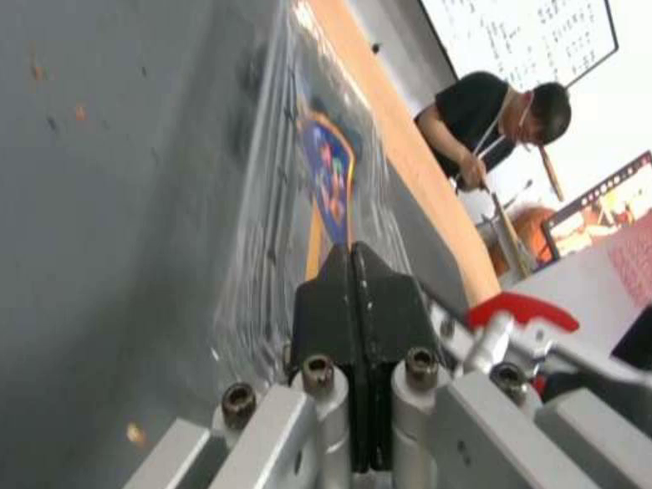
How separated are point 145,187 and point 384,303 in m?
0.085

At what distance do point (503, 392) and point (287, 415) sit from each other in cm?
4.7

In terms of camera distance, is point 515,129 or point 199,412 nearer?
point 199,412

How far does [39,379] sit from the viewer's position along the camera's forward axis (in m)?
0.089

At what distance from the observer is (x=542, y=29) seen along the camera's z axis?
98.46 inches

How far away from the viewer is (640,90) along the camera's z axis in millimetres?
2626

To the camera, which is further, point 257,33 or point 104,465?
point 257,33

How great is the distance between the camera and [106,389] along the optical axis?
101 mm

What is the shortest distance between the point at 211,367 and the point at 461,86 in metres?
2.020

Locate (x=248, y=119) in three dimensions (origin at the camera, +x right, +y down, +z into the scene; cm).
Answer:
(-4.1, -5.0, 21.4)

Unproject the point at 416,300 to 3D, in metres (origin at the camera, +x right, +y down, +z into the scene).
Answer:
(0.027, 0.012, 0.120)

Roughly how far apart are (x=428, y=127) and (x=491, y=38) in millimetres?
1010

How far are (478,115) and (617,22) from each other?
4.362 feet

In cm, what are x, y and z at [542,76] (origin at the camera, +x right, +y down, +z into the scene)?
(141.0, -82.3, 265.1)

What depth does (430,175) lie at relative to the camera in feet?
2.079

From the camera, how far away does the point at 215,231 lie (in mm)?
158

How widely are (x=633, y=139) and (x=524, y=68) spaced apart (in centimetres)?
87.6

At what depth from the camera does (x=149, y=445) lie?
10.5 cm

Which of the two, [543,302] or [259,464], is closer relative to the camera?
[259,464]

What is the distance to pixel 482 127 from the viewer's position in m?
1.887

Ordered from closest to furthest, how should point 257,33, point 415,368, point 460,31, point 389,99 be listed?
1. point 415,368
2. point 257,33
3. point 389,99
4. point 460,31

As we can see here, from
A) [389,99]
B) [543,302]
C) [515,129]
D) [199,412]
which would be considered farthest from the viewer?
[515,129]

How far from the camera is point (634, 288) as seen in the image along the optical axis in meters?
0.333
